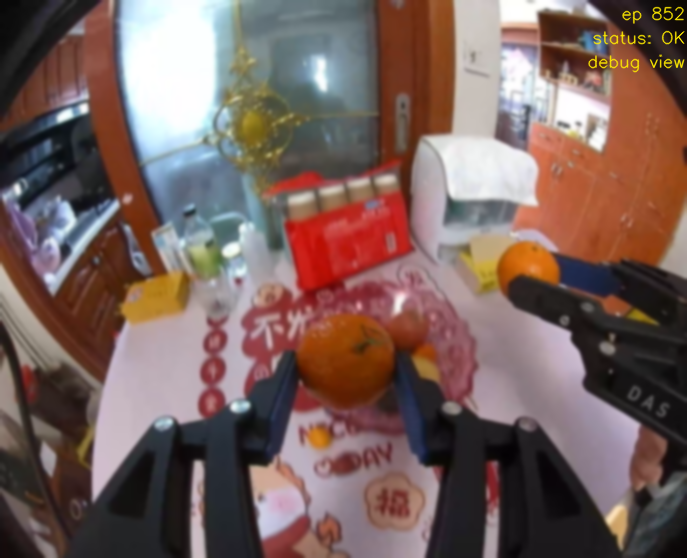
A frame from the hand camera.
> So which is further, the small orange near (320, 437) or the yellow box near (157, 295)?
The yellow box lies farther out.
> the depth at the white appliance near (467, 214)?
20.3 inches from the camera.
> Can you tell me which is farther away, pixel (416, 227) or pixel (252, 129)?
That's pixel (416, 227).
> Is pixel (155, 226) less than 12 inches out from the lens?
no
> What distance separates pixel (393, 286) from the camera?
Somewhere near 18.6 inches.
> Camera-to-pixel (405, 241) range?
It's roughly 23.7 inches from the lens.
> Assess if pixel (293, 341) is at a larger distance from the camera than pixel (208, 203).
no
